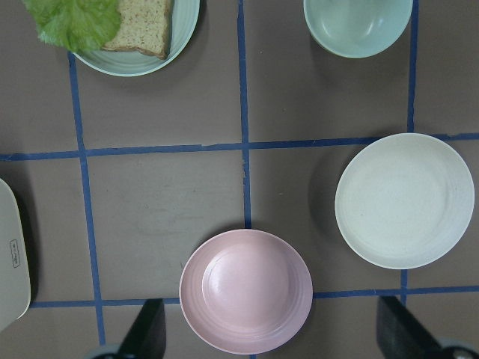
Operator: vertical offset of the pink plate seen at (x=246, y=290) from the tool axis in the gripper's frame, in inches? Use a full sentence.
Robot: The TCP, moving up or down in the gripper frame to center on the pink plate seen at (x=246, y=290), needs to go 6 inches down.
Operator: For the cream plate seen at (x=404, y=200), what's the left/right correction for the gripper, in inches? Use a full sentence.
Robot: The side-to-side move that centers the gripper on the cream plate seen at (x=404, y=200) is 9 inches to the right.
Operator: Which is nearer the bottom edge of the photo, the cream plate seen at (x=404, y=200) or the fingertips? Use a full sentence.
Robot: The fingertips are closer to the bottom edge than the cream plate seen at (x=404, y=200).
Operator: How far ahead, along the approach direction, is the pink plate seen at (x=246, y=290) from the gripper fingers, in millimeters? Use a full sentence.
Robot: For the fingertips to be even with the pink plate seen at (x=246, y=290), the arm must advance 374 millimeters.
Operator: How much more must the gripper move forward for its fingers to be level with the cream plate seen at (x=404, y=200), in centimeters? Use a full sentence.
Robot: The gripper's remaining advance to be level with the cream plate seen at (x=404, y=200) is 36 centimeters.
